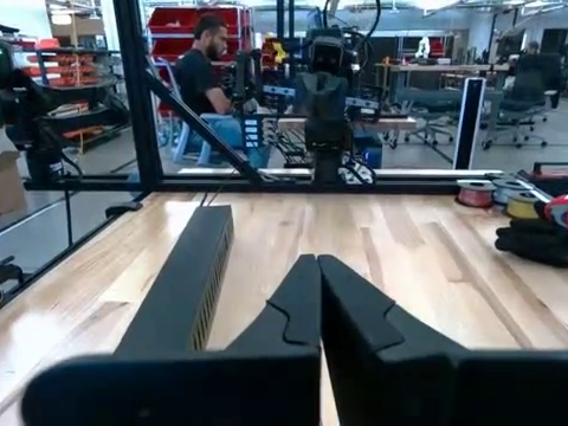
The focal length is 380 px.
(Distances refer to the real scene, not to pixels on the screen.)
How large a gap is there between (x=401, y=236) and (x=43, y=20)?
15.421 feet

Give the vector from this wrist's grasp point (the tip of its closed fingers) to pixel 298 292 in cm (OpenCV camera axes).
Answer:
(-0.8, -0.2, -2.9)

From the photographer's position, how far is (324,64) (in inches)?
22.97

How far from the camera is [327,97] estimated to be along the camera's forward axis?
1.819 ft

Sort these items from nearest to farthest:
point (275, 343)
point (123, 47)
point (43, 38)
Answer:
point (275, 343)
point (123, 47)
point (43, 38)

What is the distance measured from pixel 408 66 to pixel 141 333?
4.122m

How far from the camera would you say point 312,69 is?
0.596m

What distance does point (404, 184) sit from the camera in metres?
0.758

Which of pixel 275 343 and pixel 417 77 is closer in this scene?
pixel 275 343

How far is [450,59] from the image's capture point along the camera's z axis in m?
4.076

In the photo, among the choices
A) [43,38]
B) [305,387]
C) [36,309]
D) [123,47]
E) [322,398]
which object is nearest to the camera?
[305,387]

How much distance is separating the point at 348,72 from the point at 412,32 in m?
4.091

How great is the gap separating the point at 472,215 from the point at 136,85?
0.639 m

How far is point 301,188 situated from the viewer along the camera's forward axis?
0.772 meters

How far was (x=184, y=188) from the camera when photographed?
0.807 metres

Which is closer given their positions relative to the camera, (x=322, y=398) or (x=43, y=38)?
(x=322, y=398)

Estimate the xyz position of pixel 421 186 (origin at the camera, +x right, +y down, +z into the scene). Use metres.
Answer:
(0.272, -0.053, 0.751)

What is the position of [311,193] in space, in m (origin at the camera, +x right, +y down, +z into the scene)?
(0.056, -0.039, 0.768)

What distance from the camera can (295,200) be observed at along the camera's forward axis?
729 millimetres

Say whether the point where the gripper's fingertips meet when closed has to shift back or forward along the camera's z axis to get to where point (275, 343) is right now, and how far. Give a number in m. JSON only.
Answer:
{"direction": "back", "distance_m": 0.049}

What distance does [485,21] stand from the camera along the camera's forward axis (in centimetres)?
397.0

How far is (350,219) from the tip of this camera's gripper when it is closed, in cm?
52.9

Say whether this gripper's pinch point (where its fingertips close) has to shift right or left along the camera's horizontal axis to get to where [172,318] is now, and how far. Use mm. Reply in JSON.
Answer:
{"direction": "left", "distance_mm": 100}

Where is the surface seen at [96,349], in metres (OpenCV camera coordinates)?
(-0.170, 0.124, 0.345)

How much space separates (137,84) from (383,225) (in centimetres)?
51.0

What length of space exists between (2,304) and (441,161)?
11.223 feet

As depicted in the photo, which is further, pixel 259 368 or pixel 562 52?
pixel 562 52
